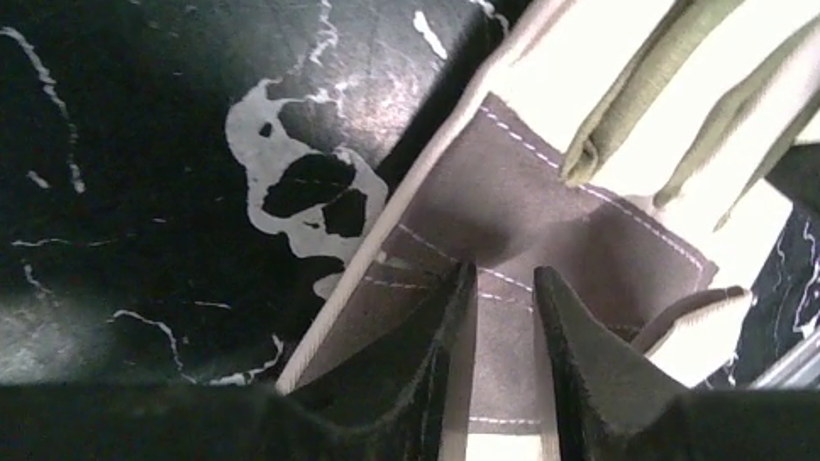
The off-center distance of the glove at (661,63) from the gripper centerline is 33 mm to the right.
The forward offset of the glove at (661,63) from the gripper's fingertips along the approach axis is 30 mm.
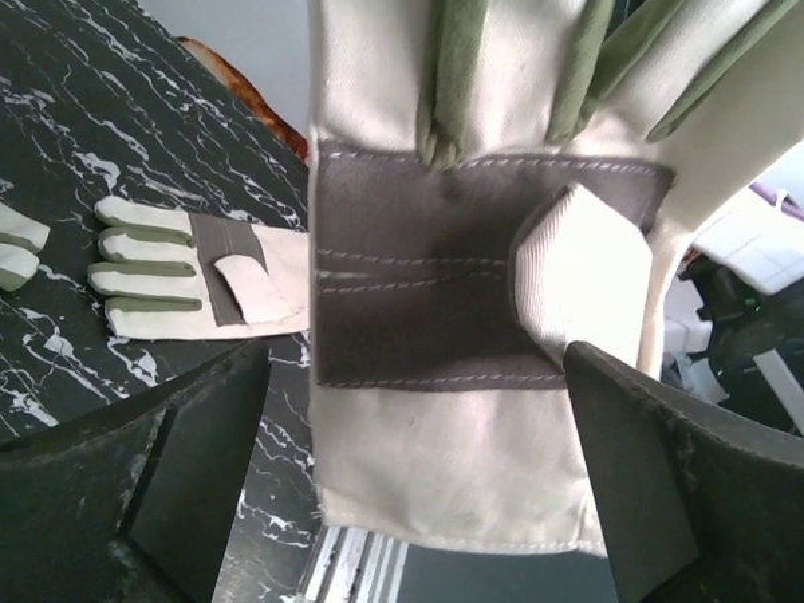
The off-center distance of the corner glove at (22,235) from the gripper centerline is 291 mm to the left.
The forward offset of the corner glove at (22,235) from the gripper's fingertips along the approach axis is 189 mm.
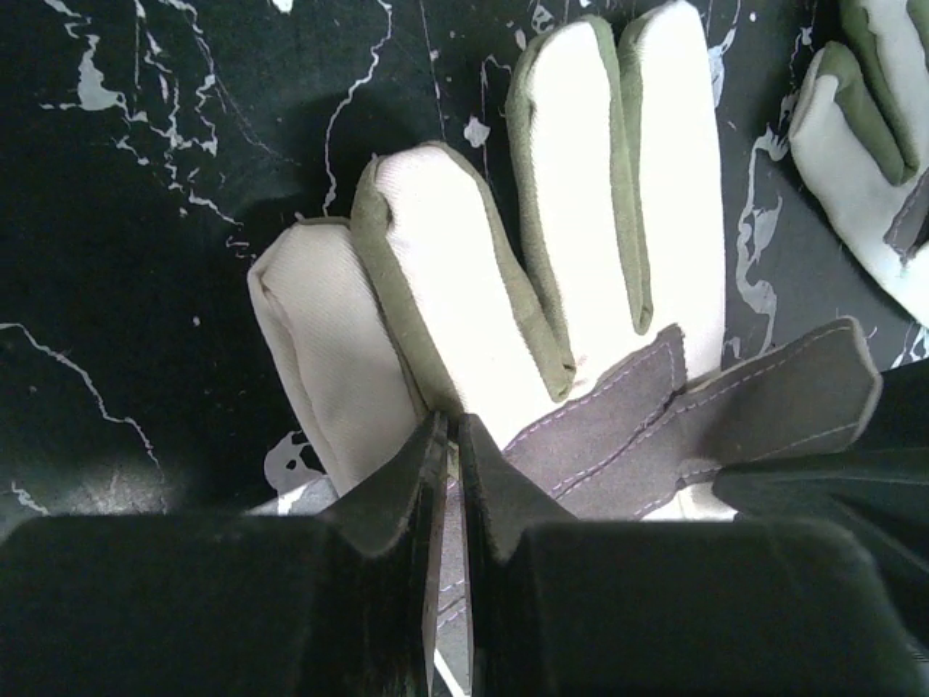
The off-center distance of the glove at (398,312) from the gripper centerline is 11 mm to the left.
